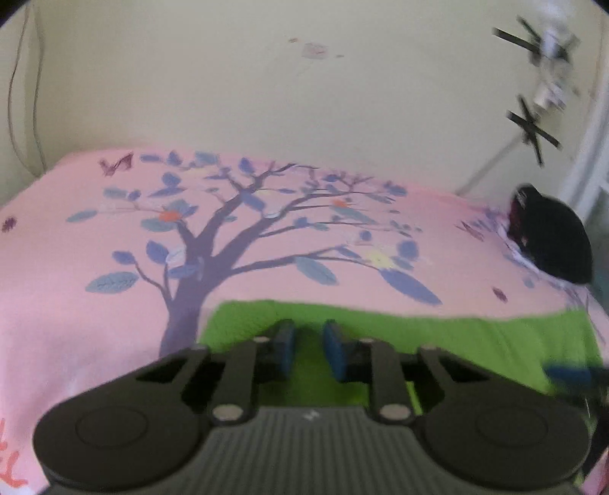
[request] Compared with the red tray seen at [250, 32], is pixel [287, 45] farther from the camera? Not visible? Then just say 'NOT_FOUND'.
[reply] NOT_FOUND
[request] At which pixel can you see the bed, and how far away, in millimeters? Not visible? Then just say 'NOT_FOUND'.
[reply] [76, 289], 163 millimeters
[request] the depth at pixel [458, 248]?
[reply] roughly 384 millimeters
